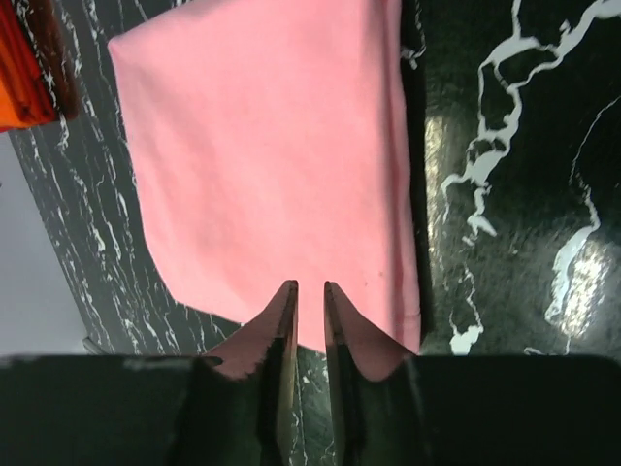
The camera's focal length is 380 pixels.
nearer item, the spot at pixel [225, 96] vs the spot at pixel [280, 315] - The spot at pixel [280, 315].
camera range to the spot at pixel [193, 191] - 27.8 centimetres.
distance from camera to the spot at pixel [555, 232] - 15.4 centimetres.
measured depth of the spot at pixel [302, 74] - 19.0 centimetres.
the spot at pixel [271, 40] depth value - 19.6 centimetres.
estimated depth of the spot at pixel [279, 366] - 7.8 centimetres.
